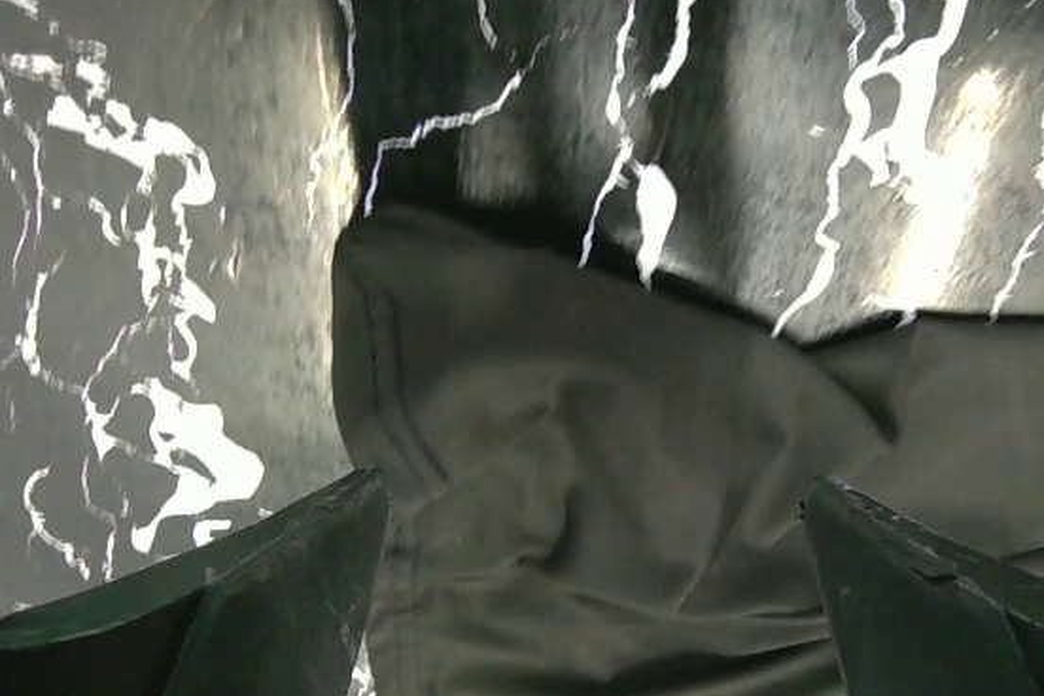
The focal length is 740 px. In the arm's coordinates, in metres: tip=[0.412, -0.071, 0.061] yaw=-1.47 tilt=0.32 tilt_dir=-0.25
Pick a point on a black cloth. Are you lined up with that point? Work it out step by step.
Black cloth: pixel (602, 659)
Spot straight below the gripper: (583, 390)
Error right in the picture ≈ 0.007 m
Error up in the picture ≈ -0.111 m
Picture right, in the arm's axes = (cos(yaw), sin(yaw)) = (cos(-1.47), sin(-1.47)) = (0.101, -0.995)
Picture up, in the arm's axes = (-sin(yaw), cos(yaw)) = (0.995, 0.101)
Move = error right * picture right + error up * picture up = 0.007 * (0.101, -0.995) + (-0.111) * (0.995, 0.101) = (-0.110, -0.018) m
Target = tip + move = (0.412, -0.071) + (-0.110, -0.018) = (0.302, -0.089) m
Distance to move = sqrt((-0.110)^2 + (-0.018)^2) = 0.111 m
Lined up (within 0.02 m)? 0.111 >= 0.02, so no
